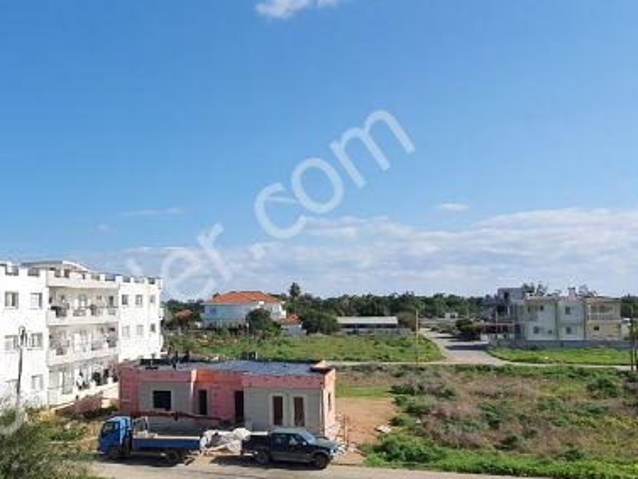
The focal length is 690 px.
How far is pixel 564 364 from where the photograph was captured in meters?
65.6

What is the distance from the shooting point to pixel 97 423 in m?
33.1

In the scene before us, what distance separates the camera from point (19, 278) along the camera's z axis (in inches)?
1445

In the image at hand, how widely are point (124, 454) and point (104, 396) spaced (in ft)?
42.6

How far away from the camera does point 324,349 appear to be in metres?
78.6

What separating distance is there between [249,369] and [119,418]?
7265 millimetres

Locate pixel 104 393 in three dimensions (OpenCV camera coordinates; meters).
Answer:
(-13.47, 9.58, 40.53)

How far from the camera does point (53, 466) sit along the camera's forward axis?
18.5m

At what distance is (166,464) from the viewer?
2562cm

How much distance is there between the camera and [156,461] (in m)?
25.9

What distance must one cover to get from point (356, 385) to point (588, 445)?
20.2 m

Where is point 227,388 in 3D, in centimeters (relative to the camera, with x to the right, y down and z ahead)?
(-450, 701, 3177)

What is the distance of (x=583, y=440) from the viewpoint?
3250cm

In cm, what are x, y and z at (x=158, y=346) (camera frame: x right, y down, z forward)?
(-1443, 943, 5864)

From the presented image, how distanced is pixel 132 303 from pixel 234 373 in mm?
23933

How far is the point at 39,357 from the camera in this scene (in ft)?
124
